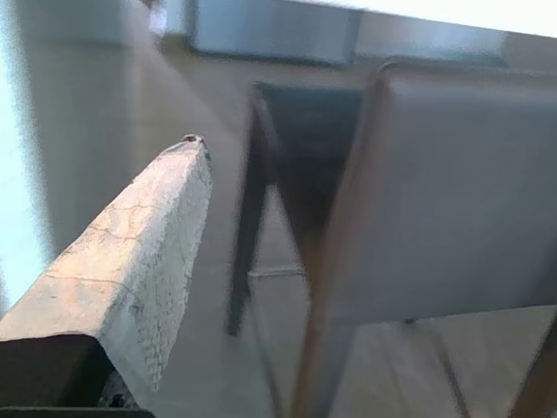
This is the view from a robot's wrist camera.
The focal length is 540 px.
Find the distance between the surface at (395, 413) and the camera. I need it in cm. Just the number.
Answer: 101.9
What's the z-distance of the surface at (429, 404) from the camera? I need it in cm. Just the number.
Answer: 104.0
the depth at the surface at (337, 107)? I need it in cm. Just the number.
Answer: 74.4
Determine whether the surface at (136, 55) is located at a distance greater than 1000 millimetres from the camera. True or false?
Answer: true
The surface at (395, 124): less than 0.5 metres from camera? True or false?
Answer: true
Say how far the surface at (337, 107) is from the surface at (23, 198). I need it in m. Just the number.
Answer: 0.449
